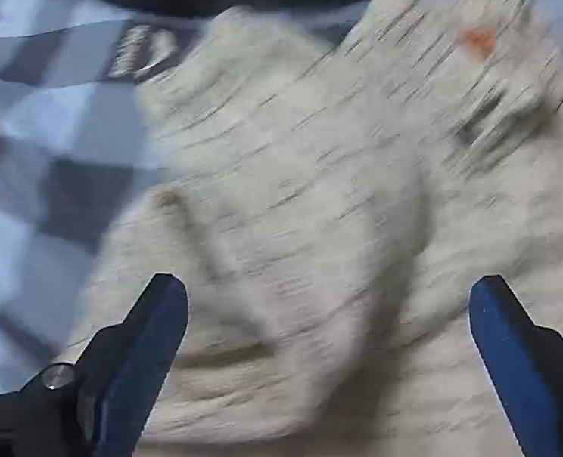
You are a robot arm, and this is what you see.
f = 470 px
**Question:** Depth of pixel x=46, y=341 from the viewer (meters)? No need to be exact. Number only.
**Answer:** 0.35

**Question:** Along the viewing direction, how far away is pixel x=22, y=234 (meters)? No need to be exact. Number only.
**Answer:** 0.41

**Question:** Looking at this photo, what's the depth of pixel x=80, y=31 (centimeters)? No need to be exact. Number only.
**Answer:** 51

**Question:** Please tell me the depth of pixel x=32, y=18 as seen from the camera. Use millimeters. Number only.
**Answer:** 541

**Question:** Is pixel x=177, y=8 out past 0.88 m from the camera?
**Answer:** no

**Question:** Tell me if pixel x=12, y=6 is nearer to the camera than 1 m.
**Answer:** yes

